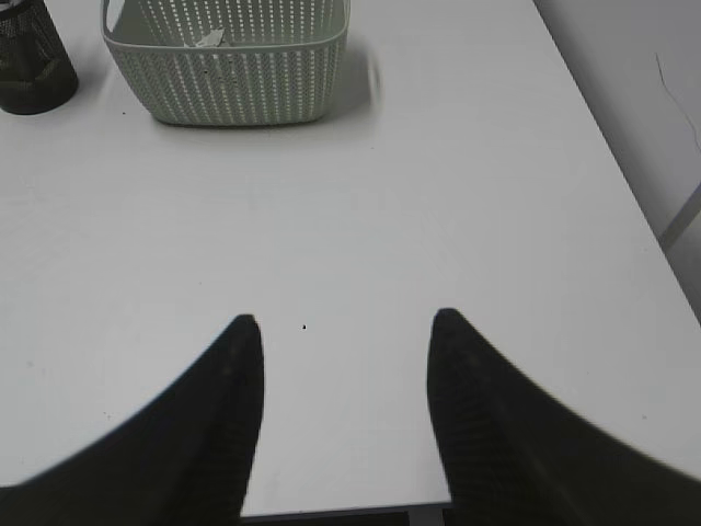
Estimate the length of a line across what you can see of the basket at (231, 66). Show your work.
Real span ≈ 18.1 cm
Edge pixels: (116, 63), (340, 63)
Span in pixels = 340 − 116 = 224 px
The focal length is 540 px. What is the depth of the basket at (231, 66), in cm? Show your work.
Distance = focal length × real span / span in pixels = 540 × 18.1 / 224 = 43.6 cm
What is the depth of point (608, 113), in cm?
53.3
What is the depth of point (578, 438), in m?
0.073
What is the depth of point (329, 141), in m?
0.485
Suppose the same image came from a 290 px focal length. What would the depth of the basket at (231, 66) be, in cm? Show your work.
Distance = focal length × real span / span in pixels = 290 × 18.1 / 224 = 23.4 cm
